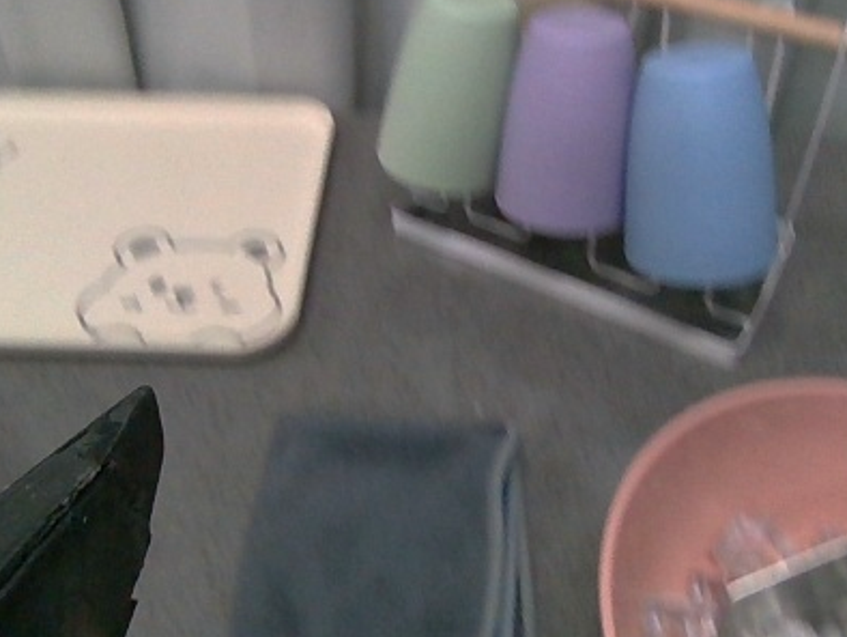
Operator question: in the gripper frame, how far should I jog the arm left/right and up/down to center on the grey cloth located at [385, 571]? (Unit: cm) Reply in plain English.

The in-plane displacement from the gripper axis to the grey cloth located at [385, 571] amounts to 2.6 cm to the left and 24.1 cm down.

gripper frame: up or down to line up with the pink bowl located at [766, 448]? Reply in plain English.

In the end effector's frame, the vertical direction toward the pink bowl located at [766, 448] is down.

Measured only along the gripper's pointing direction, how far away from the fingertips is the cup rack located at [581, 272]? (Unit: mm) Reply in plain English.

Only counting the approach direction, the cup rack located at [581, 272] is forward of the fingertip plane by 358 mm.

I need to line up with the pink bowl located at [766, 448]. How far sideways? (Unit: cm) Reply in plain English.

Centering the tool tip on the pink bowl located at [766, 448] calls for a sideways translation of 12.5 cm to the right.

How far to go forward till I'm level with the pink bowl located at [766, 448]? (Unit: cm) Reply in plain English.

Measured along the approach axis, the fingertips are short of the pink bowl located at [766, 448] by 17.0 cm.

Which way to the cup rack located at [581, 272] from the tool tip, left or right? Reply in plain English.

Relative to the gripper, the cup rack located at [581, 272] is on the right.

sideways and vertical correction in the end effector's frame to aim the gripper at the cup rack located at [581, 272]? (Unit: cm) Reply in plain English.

To center the cup rack located at [581, 272] on the tool axis, the gripper moves 8.4 cm to the right and 22.0 cm down.

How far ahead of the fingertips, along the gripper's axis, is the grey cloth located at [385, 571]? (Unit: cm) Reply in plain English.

The forward offset of the grey cloth located at [385, 571] from the gripper's fingertips along the tool axis is 16.2 cm.

